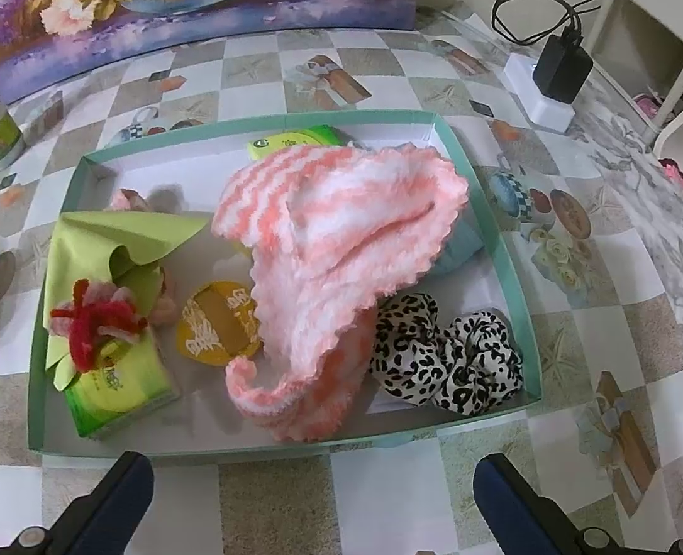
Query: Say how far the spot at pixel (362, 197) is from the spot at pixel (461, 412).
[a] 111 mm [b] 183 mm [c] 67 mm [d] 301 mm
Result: a
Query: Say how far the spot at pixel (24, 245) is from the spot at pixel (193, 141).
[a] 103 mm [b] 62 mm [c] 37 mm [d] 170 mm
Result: d
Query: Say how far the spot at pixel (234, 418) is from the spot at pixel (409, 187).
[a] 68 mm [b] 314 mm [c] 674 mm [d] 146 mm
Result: d
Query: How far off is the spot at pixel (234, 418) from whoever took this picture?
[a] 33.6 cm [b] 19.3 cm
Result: b
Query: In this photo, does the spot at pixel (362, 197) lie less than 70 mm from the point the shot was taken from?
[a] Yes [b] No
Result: b
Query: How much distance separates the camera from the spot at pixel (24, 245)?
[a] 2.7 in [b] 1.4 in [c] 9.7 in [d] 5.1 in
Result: c
